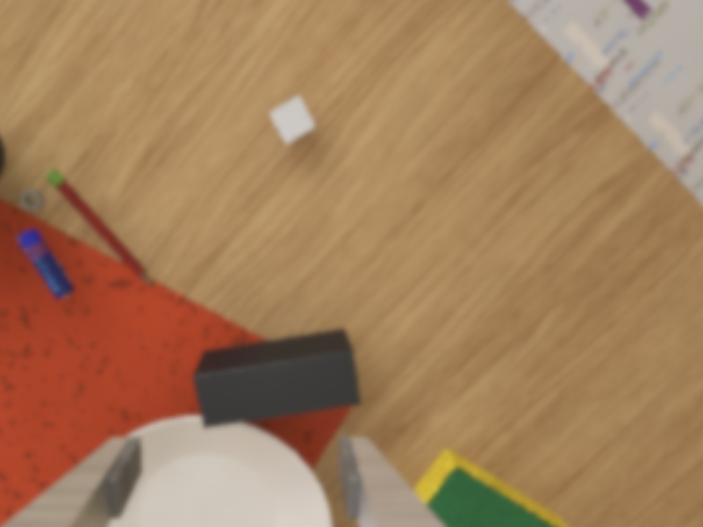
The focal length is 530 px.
[request] Please report the distance between the lens and the block at (277, 378). (Unit: inches) Round it.
[reply] approx. 13 in
[request] What distance is the battery at (46, 264) from the camera at? (Unit: inches) Round it.
[reply] approx. 13 in
[request] What distance is the sponge at (496, 523) from the camera at? (Unit: inches) Round it.
[reply] approx. 16 in
[request] Compute the depth of the spot at pixel (369, 32) in camera coordinates. (Unit: inches) Round it.
[reply] approx. 14 in
[request] How far is the pencil at (98, 225) from me, looking through this camera? (Unit: inches) Round it.
[reply] approx. 14 in
[request] What is the distance between the block at (277, 378) and the sponge at (496, 523), measured point to point? (Unit: inches) Round it.
[reply] approx. 8 in
